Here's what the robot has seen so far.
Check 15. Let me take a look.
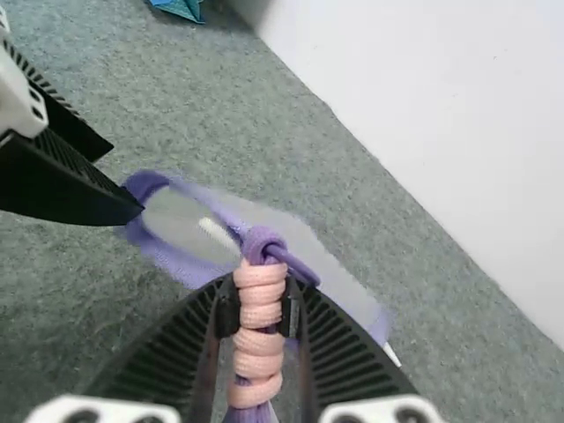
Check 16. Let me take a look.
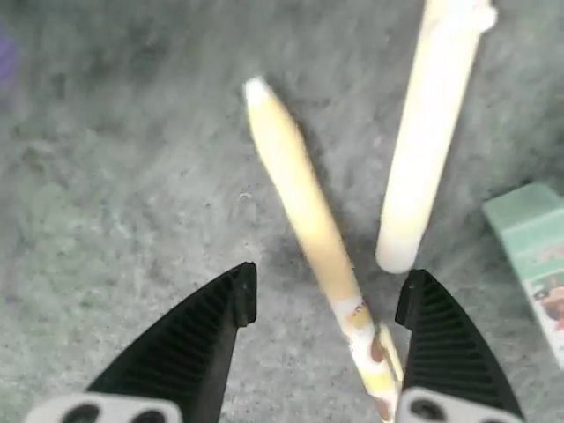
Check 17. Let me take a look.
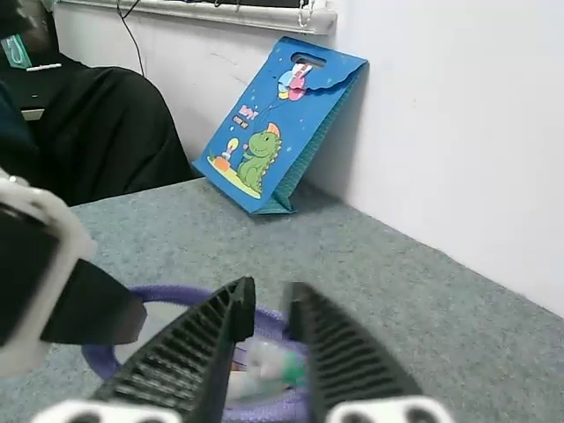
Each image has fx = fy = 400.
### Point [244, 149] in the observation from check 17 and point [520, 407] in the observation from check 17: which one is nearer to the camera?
point [520, 407] in the observation from check 17

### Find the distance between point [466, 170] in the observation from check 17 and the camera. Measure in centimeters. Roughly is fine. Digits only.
47

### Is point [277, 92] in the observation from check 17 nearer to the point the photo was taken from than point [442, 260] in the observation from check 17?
no

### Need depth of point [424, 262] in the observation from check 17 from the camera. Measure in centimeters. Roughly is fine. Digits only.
50

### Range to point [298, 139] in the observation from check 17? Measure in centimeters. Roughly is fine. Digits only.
56

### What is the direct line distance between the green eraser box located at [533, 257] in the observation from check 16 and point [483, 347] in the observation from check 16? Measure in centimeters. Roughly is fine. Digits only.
3

